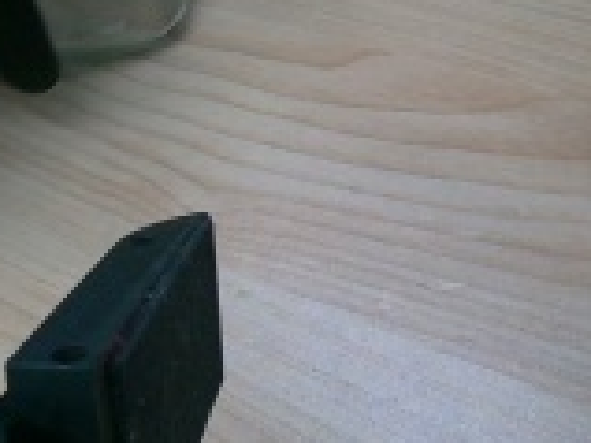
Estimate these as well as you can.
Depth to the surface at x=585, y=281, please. 0.165 m
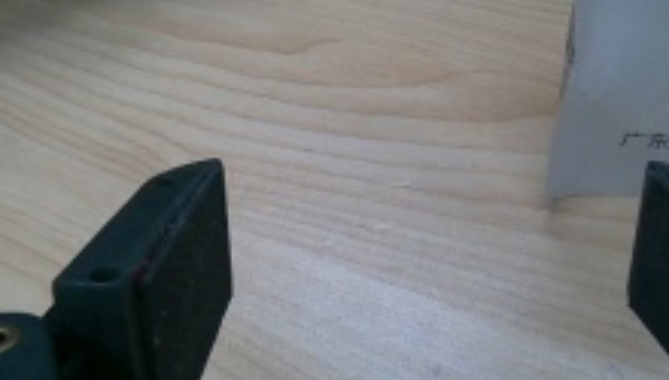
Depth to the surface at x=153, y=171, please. 0.204 m
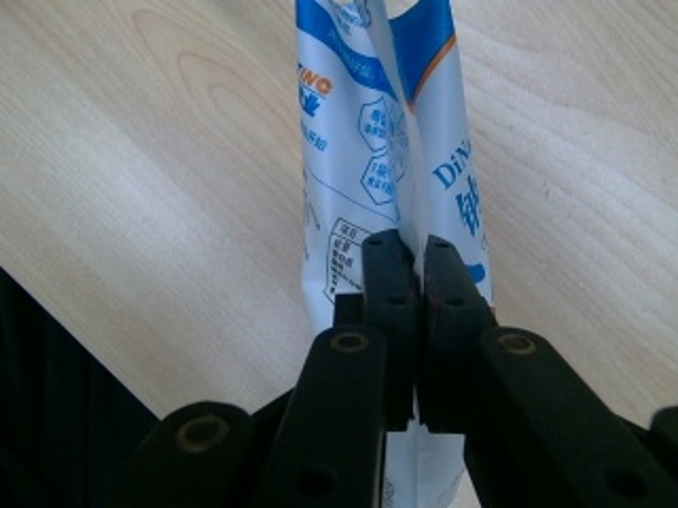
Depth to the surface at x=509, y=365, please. 0.067 m
